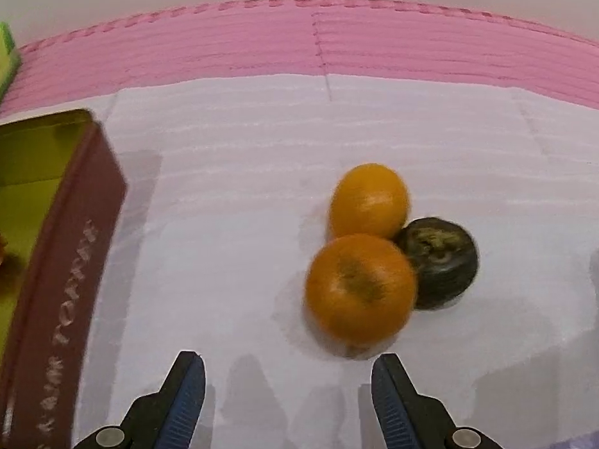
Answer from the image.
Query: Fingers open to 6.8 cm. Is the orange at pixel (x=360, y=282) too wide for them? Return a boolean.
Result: False
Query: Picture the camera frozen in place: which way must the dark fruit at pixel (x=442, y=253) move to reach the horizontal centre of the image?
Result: left
